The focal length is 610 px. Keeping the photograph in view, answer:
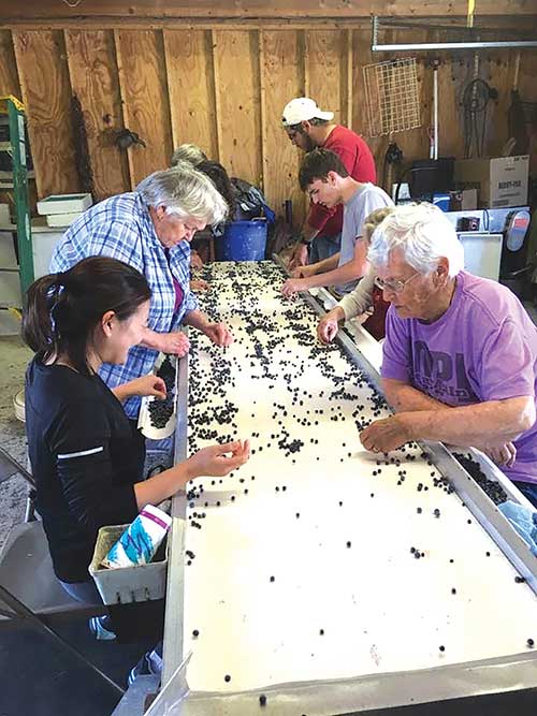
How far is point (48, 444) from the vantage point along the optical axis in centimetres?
136

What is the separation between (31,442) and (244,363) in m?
1.00

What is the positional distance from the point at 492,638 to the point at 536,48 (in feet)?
19.5

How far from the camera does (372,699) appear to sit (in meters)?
0.88

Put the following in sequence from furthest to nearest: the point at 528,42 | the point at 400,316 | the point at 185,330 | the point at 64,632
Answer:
1. the point at 528,42
2. the point at 185,330
3. the point at 64,632
4. the point at 400,316

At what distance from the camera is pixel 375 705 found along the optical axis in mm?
874

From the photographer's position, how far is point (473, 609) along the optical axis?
1.04 m

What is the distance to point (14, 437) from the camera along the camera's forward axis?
3512mm

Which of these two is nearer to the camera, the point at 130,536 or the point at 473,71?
the point at 130,536

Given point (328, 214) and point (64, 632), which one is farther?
point (328, 214)

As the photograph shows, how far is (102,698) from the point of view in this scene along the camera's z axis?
1.83m

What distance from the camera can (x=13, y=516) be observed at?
277 centimetres

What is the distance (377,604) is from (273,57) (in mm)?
5151

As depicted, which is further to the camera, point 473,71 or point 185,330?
point 473,71

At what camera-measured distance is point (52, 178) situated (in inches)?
209

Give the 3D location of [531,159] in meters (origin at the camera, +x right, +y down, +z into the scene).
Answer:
(2.54, -1.92, 5.88)

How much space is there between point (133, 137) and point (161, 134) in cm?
27

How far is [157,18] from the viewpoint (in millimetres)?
5004

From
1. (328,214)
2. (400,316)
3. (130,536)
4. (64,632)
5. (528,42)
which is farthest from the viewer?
(528,42)

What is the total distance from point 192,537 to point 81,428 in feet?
1.11

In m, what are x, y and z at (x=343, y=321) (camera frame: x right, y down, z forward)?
(0.32, -0.16, 2.60)

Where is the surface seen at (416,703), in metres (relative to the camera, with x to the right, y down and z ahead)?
(0.21, 0.50, 0.88)

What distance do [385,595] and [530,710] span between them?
271 mm
